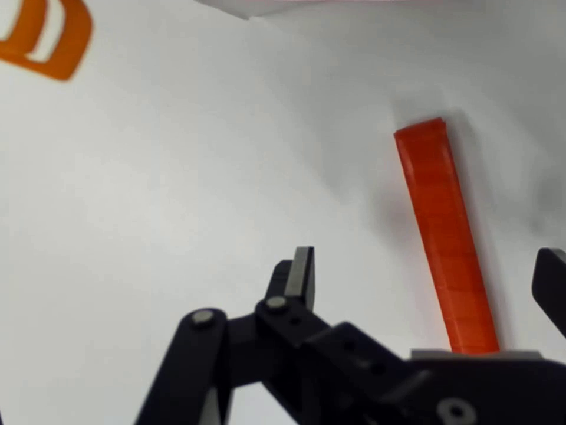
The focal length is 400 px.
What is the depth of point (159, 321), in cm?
21.8
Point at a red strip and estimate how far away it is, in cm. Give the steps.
Location: (448, 236)
Edges: (423, 245), (471, 233)
Apparent size = √((471 - 423)² + (245 - 233)²) = 49 px
Actual size ≈ 2.1 cm
Depth = focal length × actual size / apparent size = 400 × 2.1 / 49 = 17.1 cm
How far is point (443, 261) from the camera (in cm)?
17.2
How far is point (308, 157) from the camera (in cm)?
18.6
